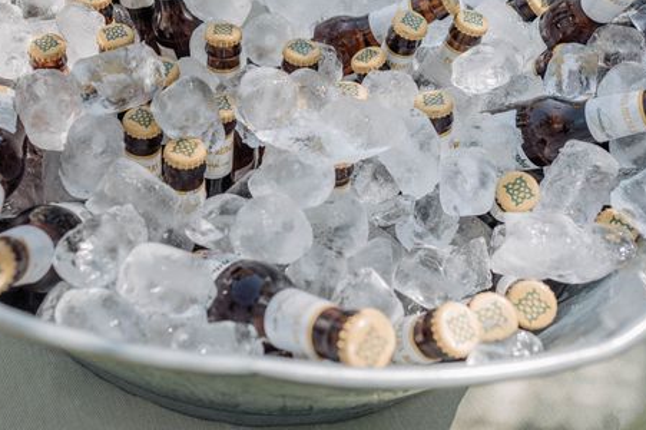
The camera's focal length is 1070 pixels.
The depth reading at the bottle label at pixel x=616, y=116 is 72.3 cm.
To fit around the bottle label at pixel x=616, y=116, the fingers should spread 4.0 cm.
